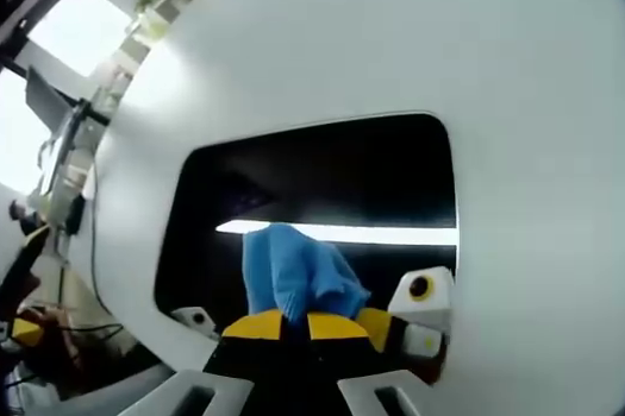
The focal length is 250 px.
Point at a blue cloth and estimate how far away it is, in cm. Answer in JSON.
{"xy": [297, 275], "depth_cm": 10.6}
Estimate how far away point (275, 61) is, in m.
0.232
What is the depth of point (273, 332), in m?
0.085
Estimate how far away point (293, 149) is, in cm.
17.2
